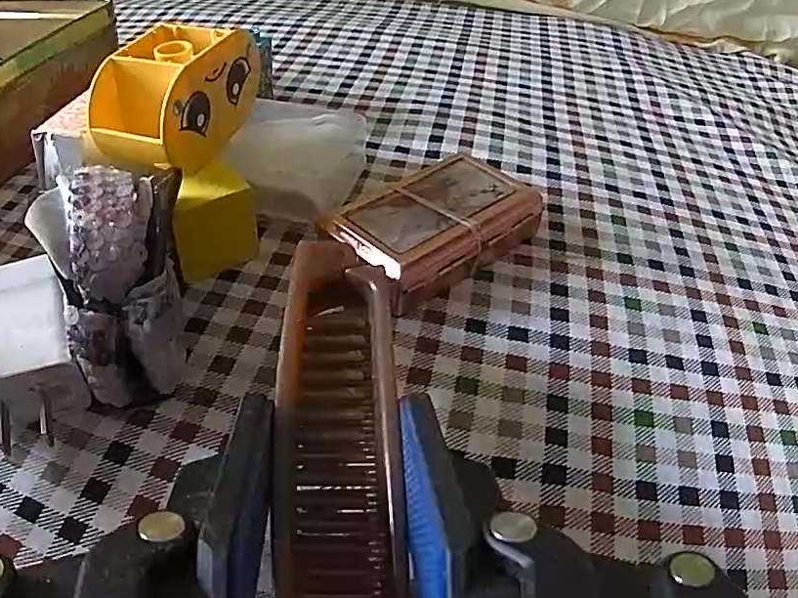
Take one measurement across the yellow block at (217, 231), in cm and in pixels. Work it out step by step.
True size ≈ 3.4 cm
Edge pixels: (204, 167), (225, 270)
Size in pixels = √((225 − 204)² + (270 − 167)²) = 105 px
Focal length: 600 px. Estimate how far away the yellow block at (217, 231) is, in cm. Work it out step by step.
Depth = focal length × true size ÷ size in pixels = 600 × 3.4 ÷ 105 = 19.4 cm
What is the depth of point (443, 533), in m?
0.077
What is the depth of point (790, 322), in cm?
17.5
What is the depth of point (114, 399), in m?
0.145
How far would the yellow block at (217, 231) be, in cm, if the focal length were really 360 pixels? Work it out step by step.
Depth = focal length × true size ÷ size in pixels = 360 × 3.4 ÷ 105 = 11.7 cm
